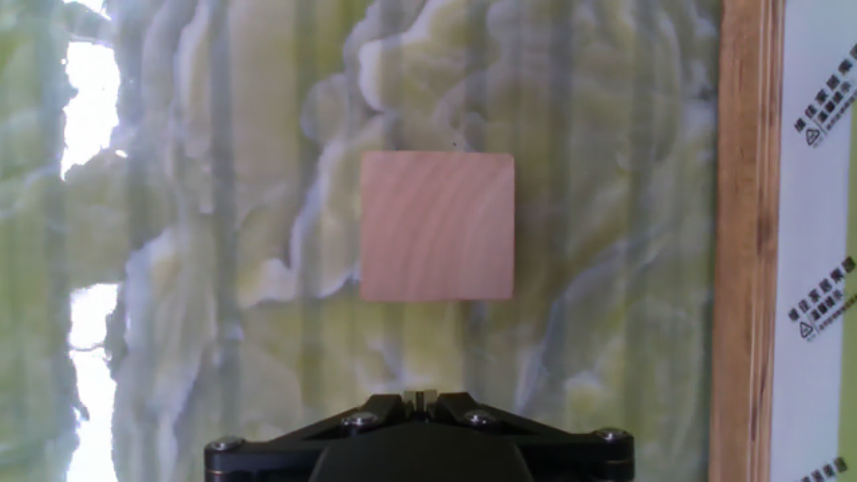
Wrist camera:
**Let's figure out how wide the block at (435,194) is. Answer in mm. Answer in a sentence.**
To grasp the block at (435,194), the gripper must open about 49 mm.

